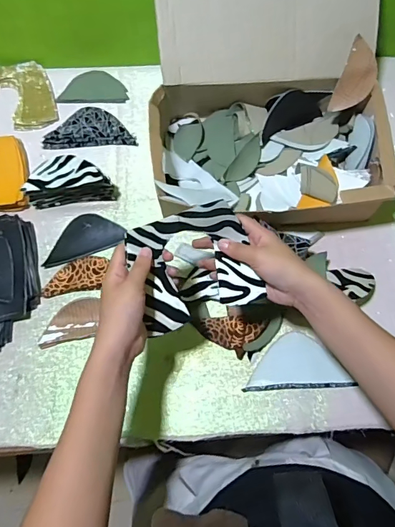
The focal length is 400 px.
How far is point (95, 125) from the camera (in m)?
0.673
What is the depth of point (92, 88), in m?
0.711
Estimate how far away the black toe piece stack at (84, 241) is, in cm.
61.1
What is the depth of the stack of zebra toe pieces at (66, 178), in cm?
60.6
